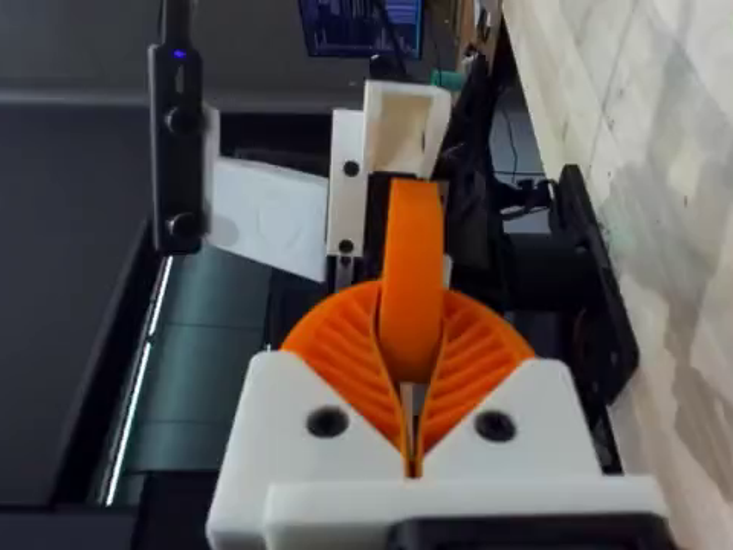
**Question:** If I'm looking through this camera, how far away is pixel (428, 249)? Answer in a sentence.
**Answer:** In camera coordinates, pixel (428, 249) has a depth of 0.148m.

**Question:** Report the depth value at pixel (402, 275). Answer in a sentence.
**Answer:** By my estimate, pixel (402, 275) is 0.145m from the camera.

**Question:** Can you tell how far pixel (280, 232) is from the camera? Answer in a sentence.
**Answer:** The camera's distance to pixel (280, 232) comes out to 0.342m.

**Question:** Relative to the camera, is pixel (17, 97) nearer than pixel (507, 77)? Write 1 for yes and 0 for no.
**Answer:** 0

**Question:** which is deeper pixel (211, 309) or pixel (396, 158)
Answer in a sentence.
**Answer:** Of pixel (211, 309) and pixel (396, 158), the more remote from the camera is pixel (211, 309).

